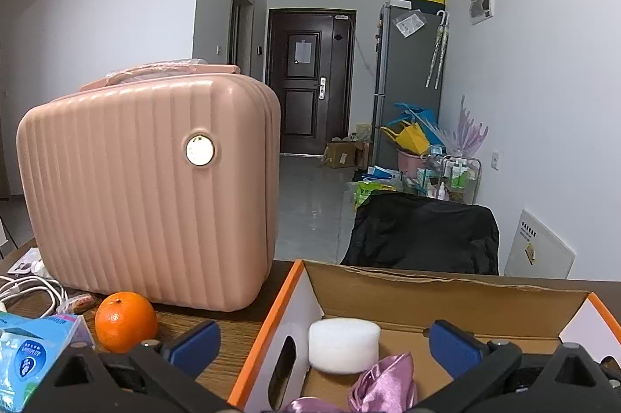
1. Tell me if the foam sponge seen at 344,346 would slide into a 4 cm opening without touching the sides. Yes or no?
No
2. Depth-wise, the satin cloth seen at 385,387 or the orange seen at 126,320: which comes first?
The satin cloth
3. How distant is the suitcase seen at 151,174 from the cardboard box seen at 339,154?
391.3 cm
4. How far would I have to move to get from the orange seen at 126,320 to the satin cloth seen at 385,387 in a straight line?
22.3 cm
